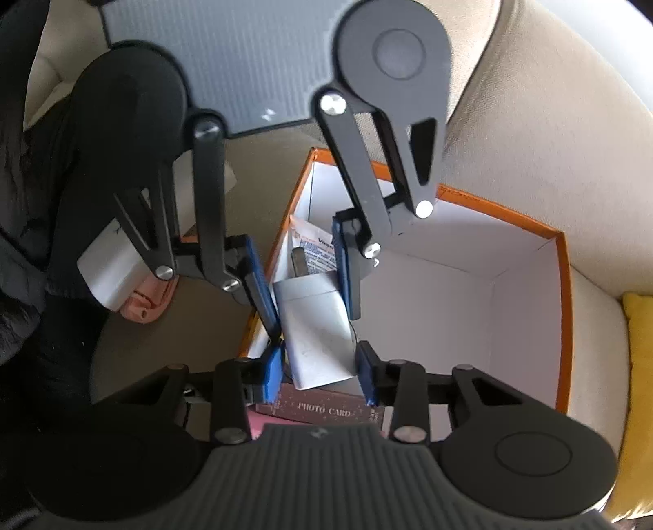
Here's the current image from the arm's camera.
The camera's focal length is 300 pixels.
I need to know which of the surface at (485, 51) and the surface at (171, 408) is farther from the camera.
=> surface at (485, 51)
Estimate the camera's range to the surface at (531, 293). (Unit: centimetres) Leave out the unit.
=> 24.8
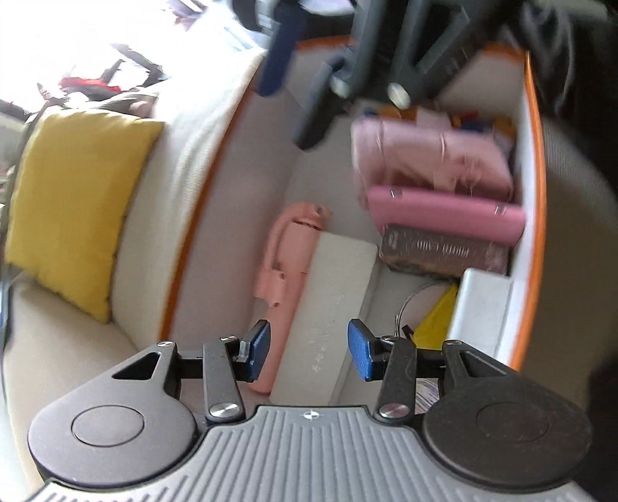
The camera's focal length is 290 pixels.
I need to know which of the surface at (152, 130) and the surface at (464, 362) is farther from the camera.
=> surface at (152, 130)
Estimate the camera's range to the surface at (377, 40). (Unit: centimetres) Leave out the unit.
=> 7.8
